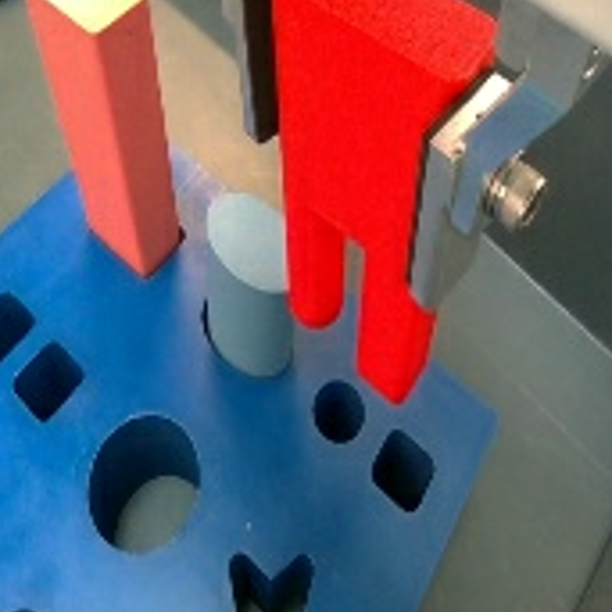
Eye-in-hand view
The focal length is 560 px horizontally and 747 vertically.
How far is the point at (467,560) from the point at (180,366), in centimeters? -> 15.3
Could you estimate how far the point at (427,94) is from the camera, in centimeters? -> 11.3
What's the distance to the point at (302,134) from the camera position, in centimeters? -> 14.5
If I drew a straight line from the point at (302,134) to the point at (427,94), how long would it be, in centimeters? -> 4.1
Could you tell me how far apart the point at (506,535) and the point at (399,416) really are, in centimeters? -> 8.3
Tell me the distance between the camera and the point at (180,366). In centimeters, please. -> 24.9
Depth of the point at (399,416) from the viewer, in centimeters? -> 24.4
